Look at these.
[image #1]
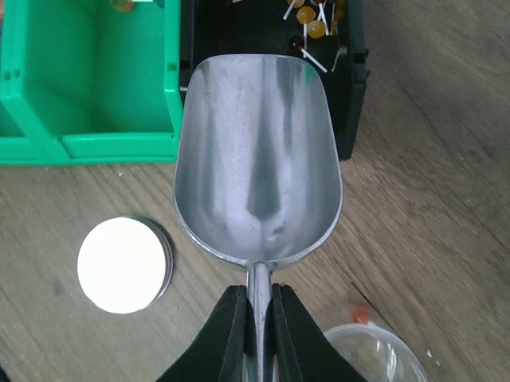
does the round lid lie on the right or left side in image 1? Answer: left
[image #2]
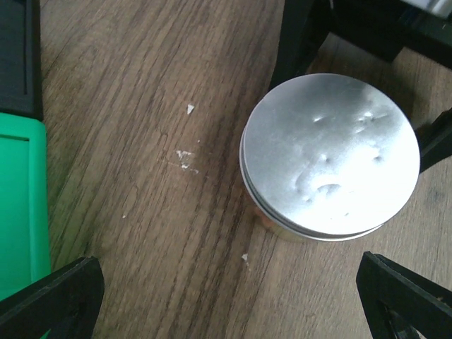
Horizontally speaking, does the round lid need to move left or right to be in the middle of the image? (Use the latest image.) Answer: left
